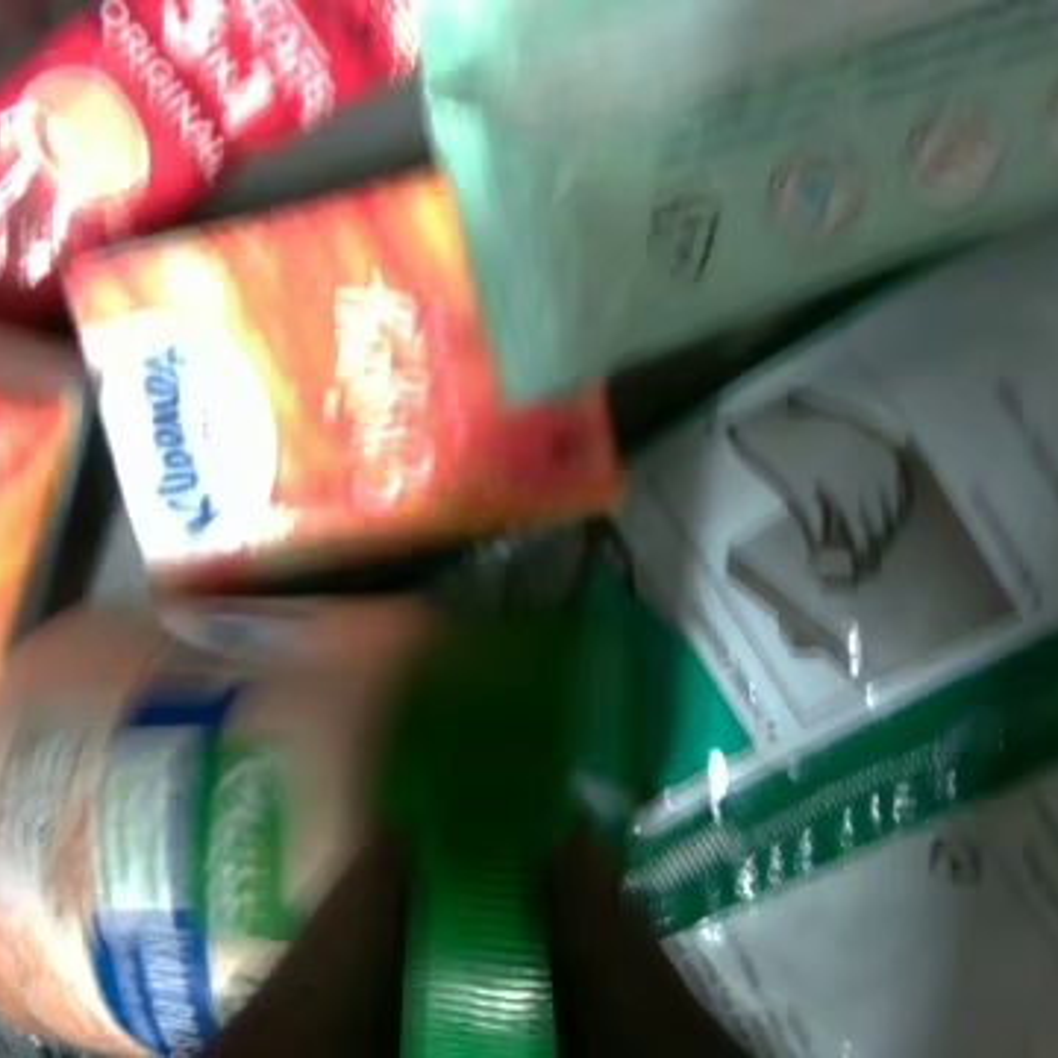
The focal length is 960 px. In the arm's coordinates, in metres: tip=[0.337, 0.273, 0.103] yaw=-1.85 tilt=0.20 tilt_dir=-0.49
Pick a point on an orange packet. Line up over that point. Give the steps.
Orange packet: at (318, 436)
Spot straight below the gripper: (445, 625)
Offset right in the picture ≈ -0.017 m
Offset up in the picture ≈ 0.036 m
Picture right, in the arm's axes = (cos(yaw), sin(yaw)) = (cos(-1.85), sin(-1.85)) = (-0.276, -0.961)
Picture up, in the arm's axes = (-sin(yaw), cos(yaw)) = (0.961, -0.276)
Move = offset right × picture right + offset up × picture up = -0.017 × (-0.276, -0.961) + 0.036 × (0.961, -0.276) = (0.039, 0.006) m
Target = tip + move = (0.337, 0.273) + (0.039, 0.006) = (0.376, 0.279) m
Distance to move = √(0.039² + 0.006²) = 0.039 m
Lined up to begin with (within 0.02 m)? 0.039 ≥ 0.02, so no
